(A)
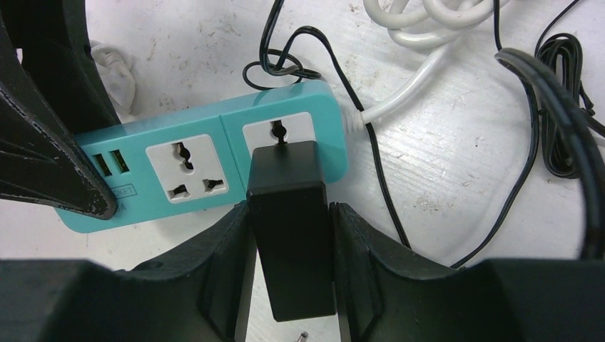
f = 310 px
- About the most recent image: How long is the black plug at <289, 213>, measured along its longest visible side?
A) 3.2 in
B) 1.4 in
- A)
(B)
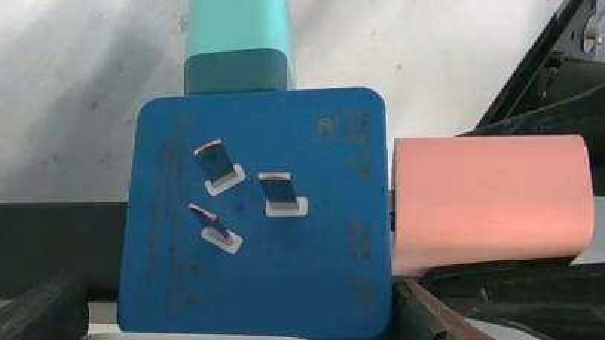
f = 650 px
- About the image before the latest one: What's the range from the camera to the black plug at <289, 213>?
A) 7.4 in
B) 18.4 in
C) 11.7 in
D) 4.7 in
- D)
